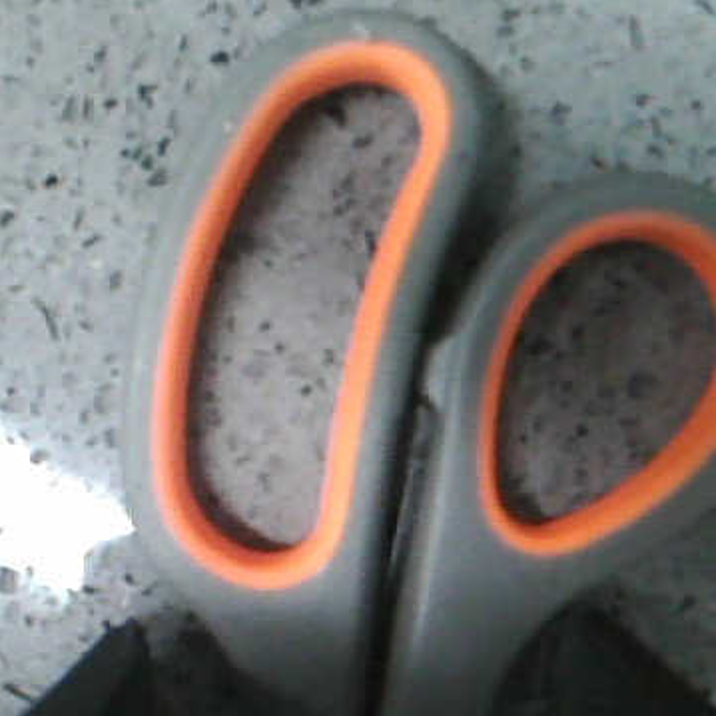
Suppose the camera were aimed squarely at the scissors at 373,633. Which way, right or left, should it pan to center the scissor handle at 489,573? right
A mislabeled point sits on the scissors at 373,633 although it was supposed to mark the scissor handle at 489,573. Is the mistake an offset to the right or left? left
